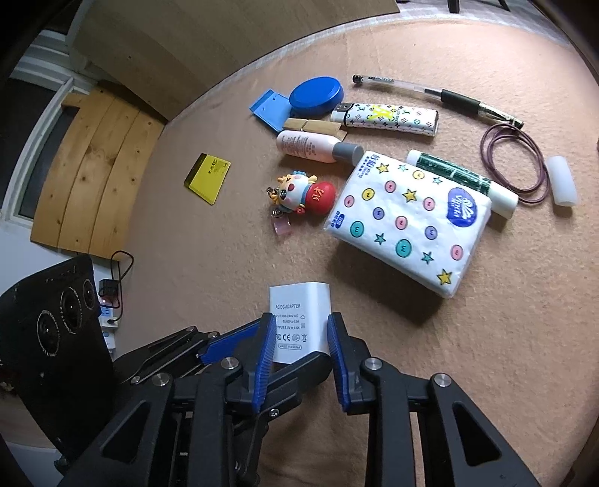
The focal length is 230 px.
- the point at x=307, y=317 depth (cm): 11.8
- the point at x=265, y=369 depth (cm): 8.3
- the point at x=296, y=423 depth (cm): 13.5
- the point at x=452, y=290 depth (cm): 8.5
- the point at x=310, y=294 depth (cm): 12.2
